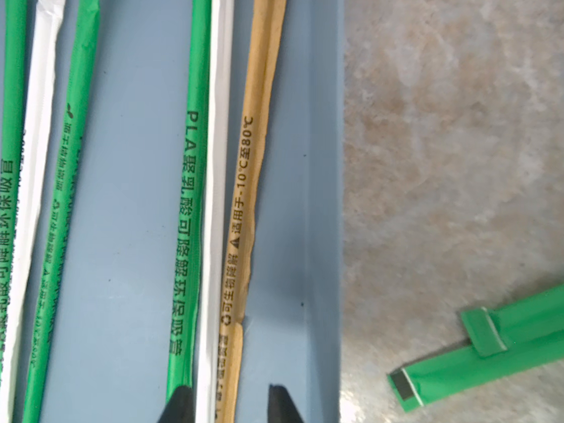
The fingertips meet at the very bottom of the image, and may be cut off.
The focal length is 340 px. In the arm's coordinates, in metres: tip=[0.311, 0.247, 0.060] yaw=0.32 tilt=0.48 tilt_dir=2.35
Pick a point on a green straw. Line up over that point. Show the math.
Green straw: pixel (88, 17)
Where the gripper would land: (266, 340)
Error right in the image ≈ -0.071 m
Error up in the image ≈ 0.123 m
Image right, in the arm's axes = (cos(yaw), sin(yaw)) = (cos(0.32), sin(0.32)) = (0.949, 0.315)
Image up, in the arm's axes = (-sin(yaw), cos(yaw)) = (-0.315, 0.949)
Move = error right × image right + error up × image up = -0.071 × (0.949, 0.315) + 0.123 × (-0.315, 0.949) = (-0.106, 0.094) m
Goal = tip + move = (0.311, 0.247) + (-0.106, 0.094) = (0.205, 0.341) m
Distance to move = √((-0.106)² + 0.094²) = 0.142 m
Already lined up (within 0.02 m)? 0.142 ≥ 0.02, so no
